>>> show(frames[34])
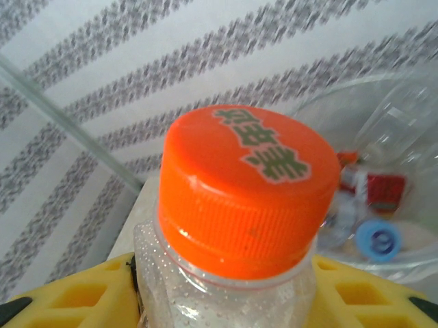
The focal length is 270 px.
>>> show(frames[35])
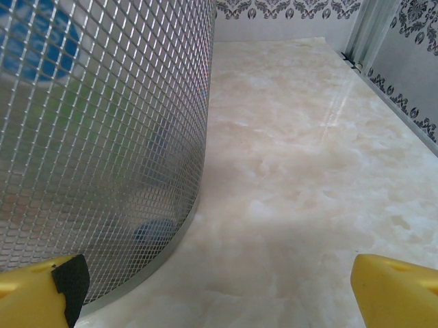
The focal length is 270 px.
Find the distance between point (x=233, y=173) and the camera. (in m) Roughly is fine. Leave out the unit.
0.24
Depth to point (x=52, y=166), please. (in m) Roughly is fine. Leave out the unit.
0.09
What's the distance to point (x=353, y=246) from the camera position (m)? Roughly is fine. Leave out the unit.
0.19
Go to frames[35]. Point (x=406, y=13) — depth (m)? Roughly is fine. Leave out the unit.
0.37
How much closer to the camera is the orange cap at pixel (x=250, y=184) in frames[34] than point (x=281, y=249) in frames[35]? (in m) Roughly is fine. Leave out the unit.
0.13
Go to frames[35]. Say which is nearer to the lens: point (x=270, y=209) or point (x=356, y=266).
point (x=356, y=266)
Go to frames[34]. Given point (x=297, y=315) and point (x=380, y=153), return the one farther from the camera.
point (x=380, y=153)
